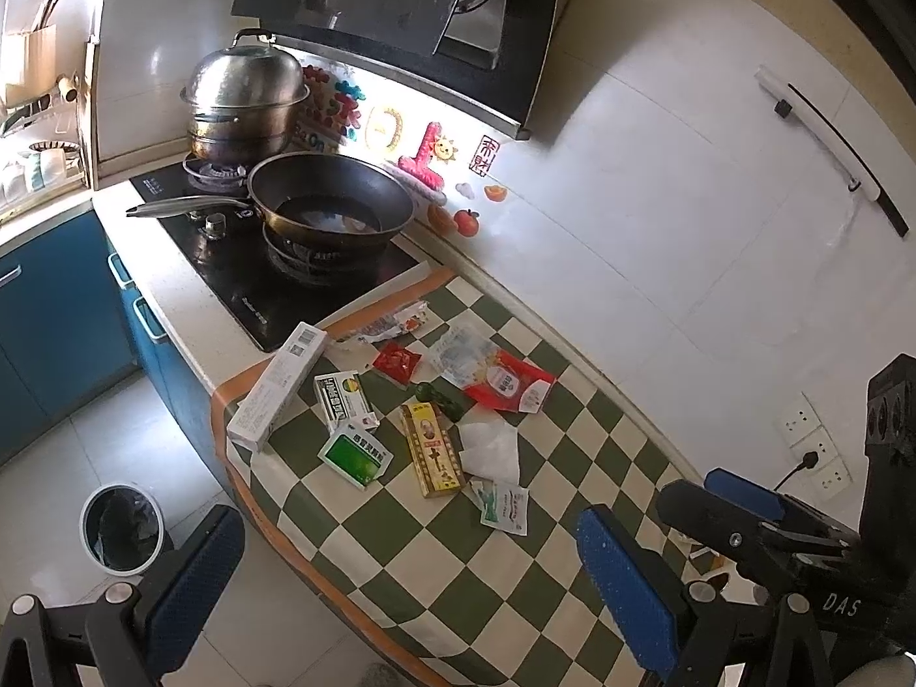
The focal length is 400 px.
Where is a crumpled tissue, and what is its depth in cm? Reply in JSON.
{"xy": [491, 449], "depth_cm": 56.2}
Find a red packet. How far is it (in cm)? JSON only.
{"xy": [508, 387], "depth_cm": 66.3}
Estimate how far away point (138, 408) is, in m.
1.125
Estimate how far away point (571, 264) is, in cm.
65.6
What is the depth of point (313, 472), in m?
0.484
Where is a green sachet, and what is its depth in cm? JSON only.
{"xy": [356, 459], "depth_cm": 50.0}
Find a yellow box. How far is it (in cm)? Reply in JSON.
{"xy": [431, 449], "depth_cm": 53.6}
